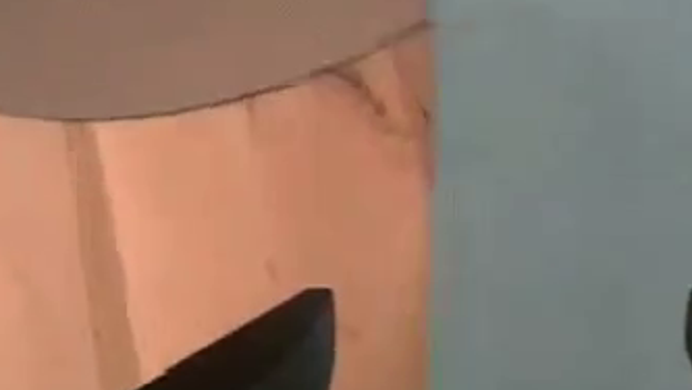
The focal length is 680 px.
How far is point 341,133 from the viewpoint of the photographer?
7.21 inches

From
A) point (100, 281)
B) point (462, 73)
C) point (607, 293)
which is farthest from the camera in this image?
point (100, 281)

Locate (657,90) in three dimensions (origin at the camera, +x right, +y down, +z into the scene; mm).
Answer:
(78, -26, 159)

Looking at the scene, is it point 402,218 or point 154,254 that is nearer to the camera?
point 402,218

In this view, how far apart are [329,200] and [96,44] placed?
0.09m

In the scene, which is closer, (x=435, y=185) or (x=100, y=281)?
(x=435, y=185)

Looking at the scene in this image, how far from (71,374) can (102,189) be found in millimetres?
51

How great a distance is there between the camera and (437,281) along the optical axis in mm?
168

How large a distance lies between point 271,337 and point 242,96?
11.9cm

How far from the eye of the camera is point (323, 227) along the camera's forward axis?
0.18m

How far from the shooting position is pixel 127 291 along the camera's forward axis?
0.19 meters

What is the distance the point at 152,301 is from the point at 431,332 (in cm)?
7.7

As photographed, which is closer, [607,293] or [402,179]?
[607,293]

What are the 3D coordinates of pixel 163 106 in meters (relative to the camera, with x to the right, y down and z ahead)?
(-0.051, -0.025, 0.202)

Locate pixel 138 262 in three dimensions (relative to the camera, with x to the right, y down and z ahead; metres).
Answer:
(-0.056, 0.019, 0.195)

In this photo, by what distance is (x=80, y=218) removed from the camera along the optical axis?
20.3 cm

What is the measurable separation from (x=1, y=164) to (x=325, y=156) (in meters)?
0.10

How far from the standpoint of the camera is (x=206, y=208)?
0.19 meters

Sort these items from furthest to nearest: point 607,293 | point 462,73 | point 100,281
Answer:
1. point 100,281
2. point 462,73
3. point 607,293

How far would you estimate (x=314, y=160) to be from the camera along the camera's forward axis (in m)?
0.18

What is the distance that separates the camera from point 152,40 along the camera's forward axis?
207 millimetres

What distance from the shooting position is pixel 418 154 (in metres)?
0.17

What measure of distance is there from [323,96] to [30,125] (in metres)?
0.09
